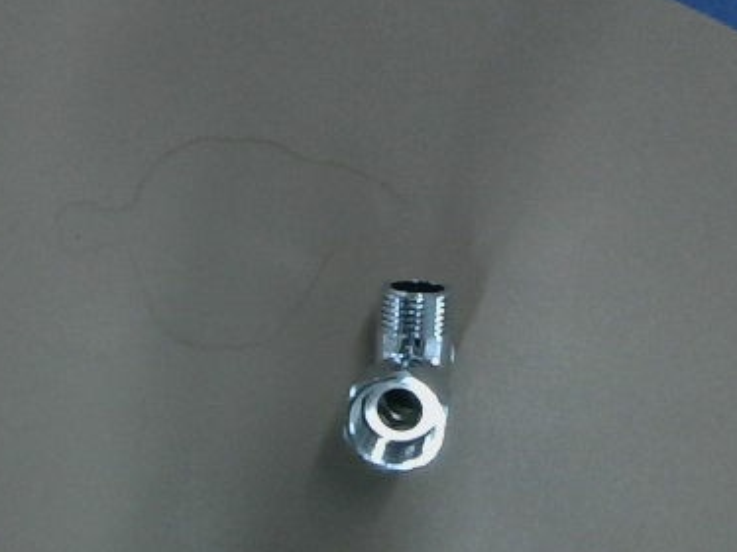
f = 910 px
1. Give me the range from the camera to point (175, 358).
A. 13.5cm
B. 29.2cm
B
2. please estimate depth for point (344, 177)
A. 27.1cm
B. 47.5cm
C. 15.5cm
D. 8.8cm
A
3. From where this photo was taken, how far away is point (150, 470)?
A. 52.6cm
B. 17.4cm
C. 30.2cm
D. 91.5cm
C
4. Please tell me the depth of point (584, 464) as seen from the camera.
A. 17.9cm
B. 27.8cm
B
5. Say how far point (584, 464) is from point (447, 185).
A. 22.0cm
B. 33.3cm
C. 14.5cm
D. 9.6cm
D
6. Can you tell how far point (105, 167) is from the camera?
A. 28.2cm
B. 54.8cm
A
